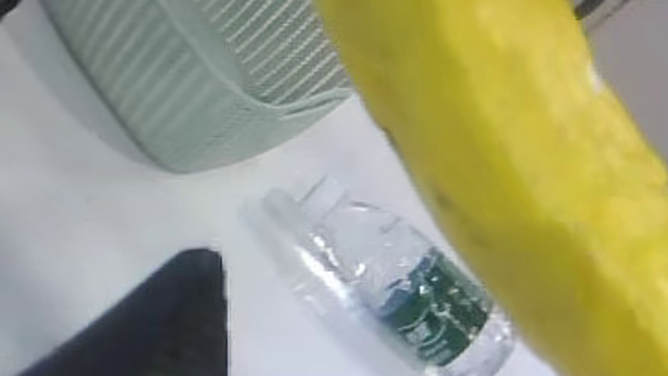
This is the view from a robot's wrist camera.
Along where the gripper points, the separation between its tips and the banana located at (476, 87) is 0.07 m.
